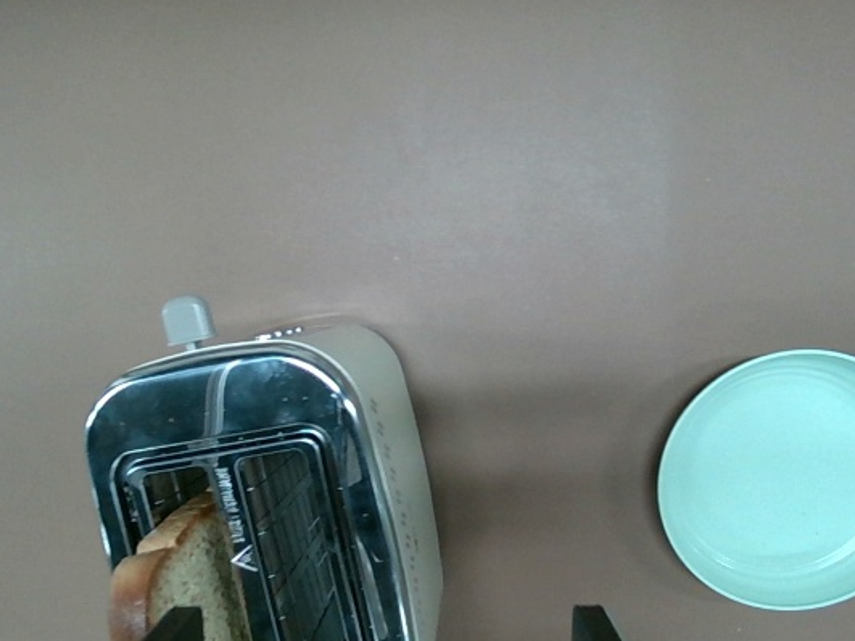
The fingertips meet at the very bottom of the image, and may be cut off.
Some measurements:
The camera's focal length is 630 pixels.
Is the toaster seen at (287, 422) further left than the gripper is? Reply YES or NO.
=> YES
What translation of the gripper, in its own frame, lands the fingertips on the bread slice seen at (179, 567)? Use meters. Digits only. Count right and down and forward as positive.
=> [-0.11, 0.04, 0.14]
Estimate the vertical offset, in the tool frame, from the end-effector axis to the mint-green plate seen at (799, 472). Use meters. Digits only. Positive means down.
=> 0.03
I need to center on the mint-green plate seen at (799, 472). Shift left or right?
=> right
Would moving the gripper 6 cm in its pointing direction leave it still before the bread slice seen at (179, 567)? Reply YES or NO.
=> YES
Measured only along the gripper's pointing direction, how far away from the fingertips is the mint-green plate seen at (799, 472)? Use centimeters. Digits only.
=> 30
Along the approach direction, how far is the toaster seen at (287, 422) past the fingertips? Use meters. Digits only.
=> 0.14
